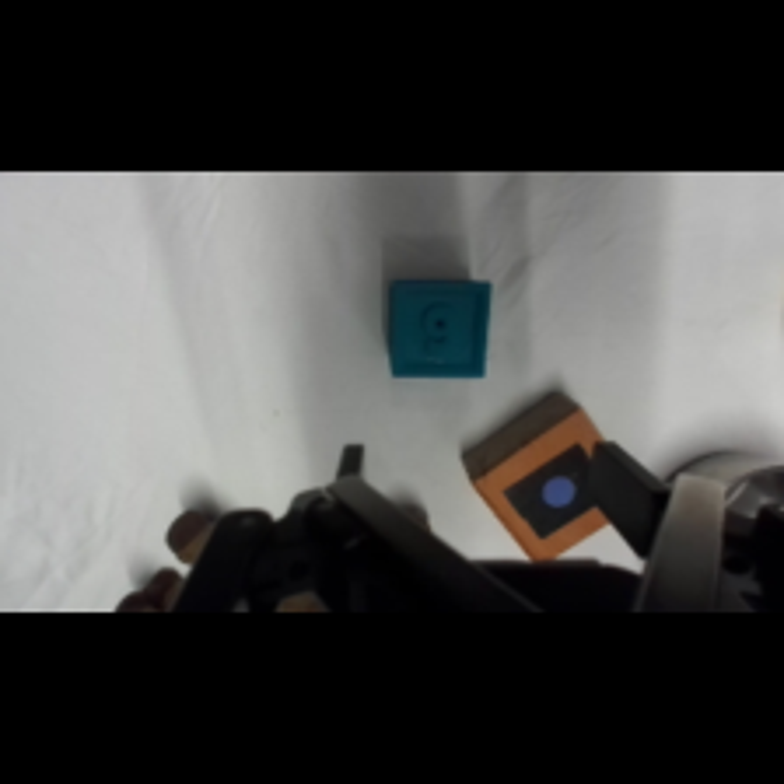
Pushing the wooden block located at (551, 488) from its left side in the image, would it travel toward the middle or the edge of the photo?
the edge

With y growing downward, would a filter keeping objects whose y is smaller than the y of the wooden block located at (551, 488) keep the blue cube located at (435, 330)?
yes

